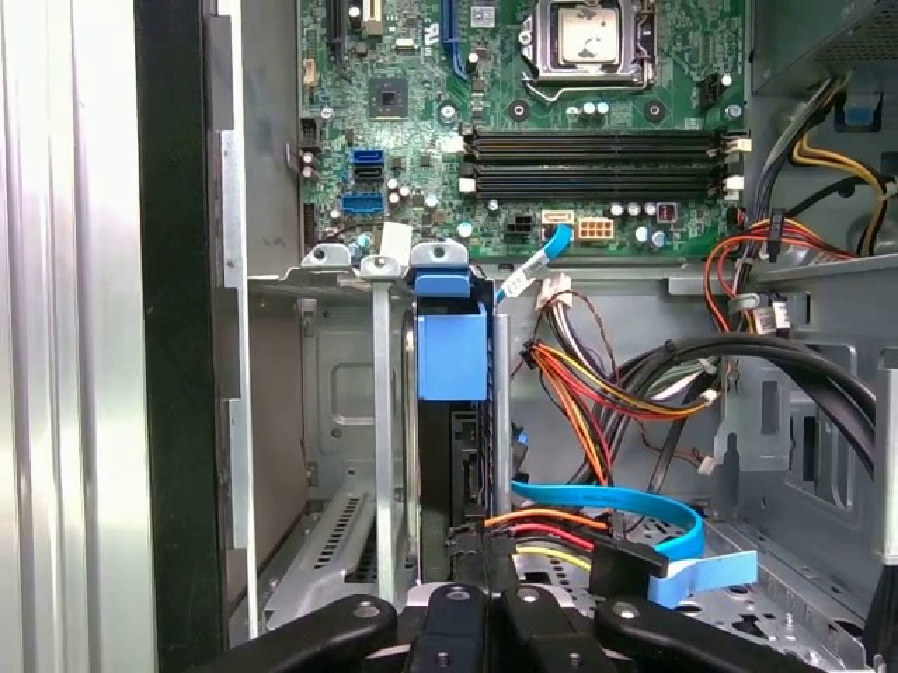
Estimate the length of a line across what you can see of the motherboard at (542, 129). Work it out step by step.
True span ≈ 24.4 cm
Endpoints: (300, 129), (741, 129)
Span in the image = 741 - 300 = 441 px
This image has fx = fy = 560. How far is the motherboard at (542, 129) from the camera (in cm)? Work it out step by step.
Depth = focal length * true span / span in the image = 560 * 24.4 / 441 = 31.0 cm
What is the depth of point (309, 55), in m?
0.305
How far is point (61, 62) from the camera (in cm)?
15.1
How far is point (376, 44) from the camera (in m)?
0.306
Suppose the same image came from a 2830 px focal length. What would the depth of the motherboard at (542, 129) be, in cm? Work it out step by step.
Depth = focal length * true span / span in the image = 2830 * 24.4 / 441 = 156.6 cm
